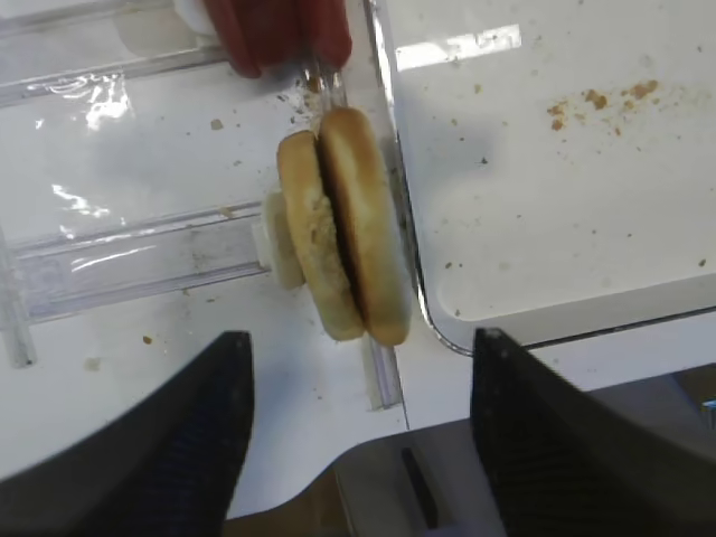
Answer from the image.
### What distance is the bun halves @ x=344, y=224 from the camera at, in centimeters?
Approximately 18.3 cm.

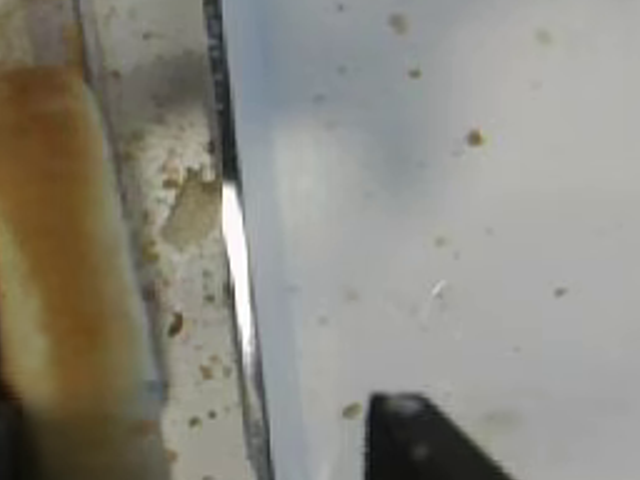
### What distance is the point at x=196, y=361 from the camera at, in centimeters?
Approximately 22.1 cm.

